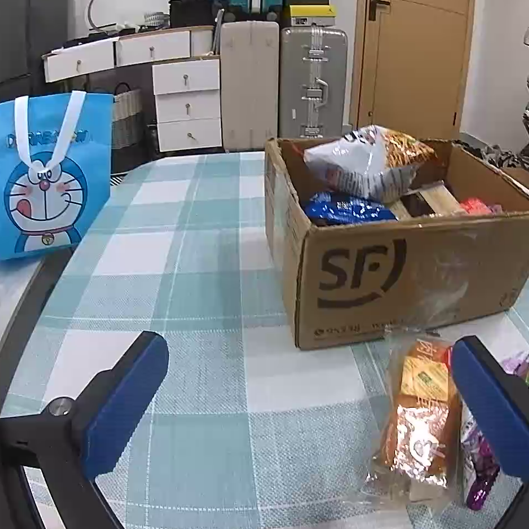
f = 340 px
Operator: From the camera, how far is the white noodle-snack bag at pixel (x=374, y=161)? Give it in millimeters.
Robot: 272
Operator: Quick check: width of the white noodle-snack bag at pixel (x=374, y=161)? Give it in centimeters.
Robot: 8.9
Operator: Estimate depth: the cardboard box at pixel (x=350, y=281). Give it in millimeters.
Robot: 248
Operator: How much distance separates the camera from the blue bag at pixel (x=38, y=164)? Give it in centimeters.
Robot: 45.6
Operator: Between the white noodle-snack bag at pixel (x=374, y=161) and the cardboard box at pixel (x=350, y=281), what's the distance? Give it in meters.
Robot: 0.101
